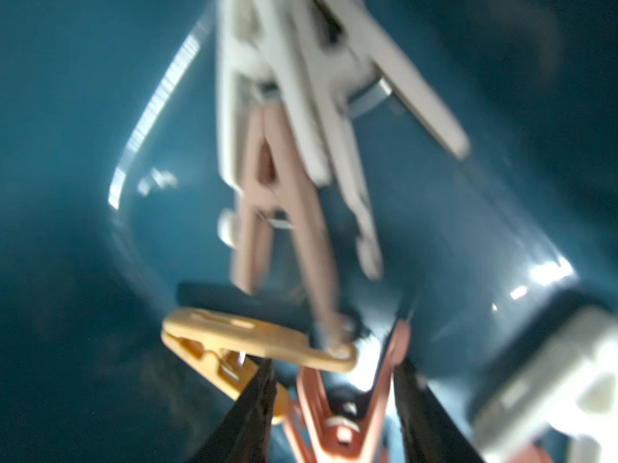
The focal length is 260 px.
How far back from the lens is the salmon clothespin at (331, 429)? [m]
0.10
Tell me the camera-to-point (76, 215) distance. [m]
0.11
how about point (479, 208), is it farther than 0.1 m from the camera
no
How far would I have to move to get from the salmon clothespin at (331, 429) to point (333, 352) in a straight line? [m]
0.03
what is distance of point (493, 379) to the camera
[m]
0.08
